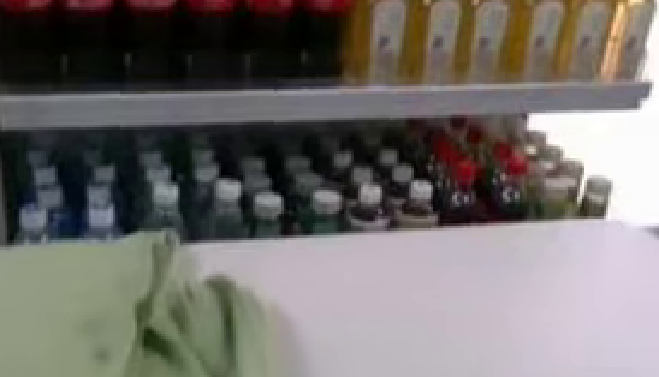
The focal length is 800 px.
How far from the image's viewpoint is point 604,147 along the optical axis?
5.921 feet

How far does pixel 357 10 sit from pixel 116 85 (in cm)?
31.0

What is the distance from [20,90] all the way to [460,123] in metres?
0.675

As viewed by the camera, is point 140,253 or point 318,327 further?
point 140,253

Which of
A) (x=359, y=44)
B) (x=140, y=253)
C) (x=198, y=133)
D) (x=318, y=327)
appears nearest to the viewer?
(x=318, y=327)

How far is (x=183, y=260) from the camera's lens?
0.434 m

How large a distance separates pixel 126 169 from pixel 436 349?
2.675 feet

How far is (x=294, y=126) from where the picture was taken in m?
1.279

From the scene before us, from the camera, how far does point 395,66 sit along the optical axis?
104.3 cm

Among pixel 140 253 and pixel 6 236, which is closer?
pixel 140 253

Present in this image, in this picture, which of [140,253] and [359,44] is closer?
[140,253]

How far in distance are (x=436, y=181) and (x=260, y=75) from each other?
302 millimetres

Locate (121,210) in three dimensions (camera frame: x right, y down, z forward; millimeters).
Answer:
(-277, 29, 1041)

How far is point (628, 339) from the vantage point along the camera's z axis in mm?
408

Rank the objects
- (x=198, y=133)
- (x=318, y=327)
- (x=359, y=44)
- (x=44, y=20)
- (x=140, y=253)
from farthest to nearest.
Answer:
(x=198, y=133)
(x=359, y=44)
(x=44, y=20)
(x=140, y=253)
(x=318, y=327)

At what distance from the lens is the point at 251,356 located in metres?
0.349

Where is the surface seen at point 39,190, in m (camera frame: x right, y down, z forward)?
(-0.379, 0.003, 1.020)

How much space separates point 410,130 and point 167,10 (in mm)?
482

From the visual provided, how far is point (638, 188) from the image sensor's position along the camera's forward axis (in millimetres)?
1890

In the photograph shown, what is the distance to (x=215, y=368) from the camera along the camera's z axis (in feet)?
1.148

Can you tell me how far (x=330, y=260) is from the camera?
0.452 metres

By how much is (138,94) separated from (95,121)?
0.196ft

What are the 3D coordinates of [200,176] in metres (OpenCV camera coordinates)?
(-0.173, -0.015, 1.057)
